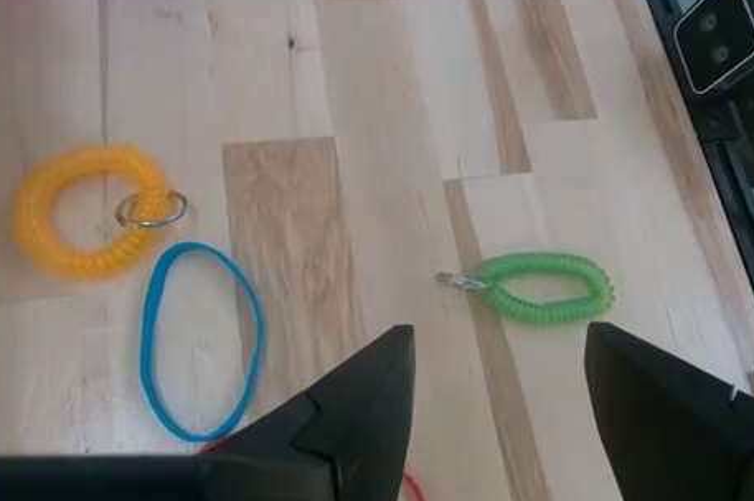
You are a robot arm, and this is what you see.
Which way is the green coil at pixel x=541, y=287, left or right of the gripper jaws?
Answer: right
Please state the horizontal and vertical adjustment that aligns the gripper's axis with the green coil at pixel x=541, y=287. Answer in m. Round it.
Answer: 0.03m to the right and 0.04m down
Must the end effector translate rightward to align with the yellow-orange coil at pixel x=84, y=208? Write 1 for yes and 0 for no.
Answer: 0
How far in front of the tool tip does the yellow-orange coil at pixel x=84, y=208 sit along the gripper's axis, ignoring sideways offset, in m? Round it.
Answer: 0.10m
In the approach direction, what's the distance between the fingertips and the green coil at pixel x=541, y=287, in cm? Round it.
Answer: 11cm
